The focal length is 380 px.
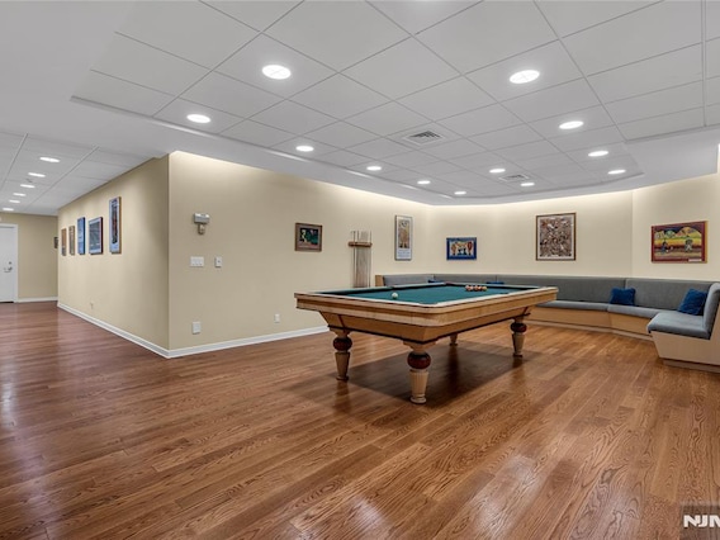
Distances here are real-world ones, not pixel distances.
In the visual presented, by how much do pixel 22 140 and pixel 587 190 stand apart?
8.35 meters

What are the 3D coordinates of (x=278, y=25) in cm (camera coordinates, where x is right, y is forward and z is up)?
(-48, 219, 142)

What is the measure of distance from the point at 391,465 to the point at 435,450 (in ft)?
1.12

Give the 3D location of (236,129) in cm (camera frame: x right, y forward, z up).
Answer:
(-128, 390, 145)

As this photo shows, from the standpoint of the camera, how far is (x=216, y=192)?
16.2ft

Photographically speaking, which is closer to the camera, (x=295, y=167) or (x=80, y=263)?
(x=295, y=167)

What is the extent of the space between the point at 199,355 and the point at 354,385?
221 cm

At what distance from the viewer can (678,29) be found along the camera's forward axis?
226cm

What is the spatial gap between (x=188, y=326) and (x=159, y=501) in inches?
122

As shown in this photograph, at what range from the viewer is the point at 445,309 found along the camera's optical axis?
281cm

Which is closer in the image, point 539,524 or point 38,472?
point 539,524

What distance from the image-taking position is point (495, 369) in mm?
4139

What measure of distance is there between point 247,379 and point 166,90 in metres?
2.65

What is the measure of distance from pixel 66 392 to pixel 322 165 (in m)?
3.81

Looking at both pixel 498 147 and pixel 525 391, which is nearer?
pixel 525 391

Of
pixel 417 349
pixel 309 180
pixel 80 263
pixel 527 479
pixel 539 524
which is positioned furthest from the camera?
pixel 80 263

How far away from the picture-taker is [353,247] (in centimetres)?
690

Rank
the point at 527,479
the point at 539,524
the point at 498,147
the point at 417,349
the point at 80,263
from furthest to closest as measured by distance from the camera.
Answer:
the point at 80,263 → the point at 498,147 → the point at 417,349 → the point at 527,479 → the point at 539,524

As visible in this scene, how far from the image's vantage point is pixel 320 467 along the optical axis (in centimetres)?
214

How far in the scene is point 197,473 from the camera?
6.78 ft

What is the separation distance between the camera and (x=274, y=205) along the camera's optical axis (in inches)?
220

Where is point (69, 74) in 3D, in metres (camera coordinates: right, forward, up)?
(-2.04, 2.62, 1.37)

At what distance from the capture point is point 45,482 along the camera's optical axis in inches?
77.5
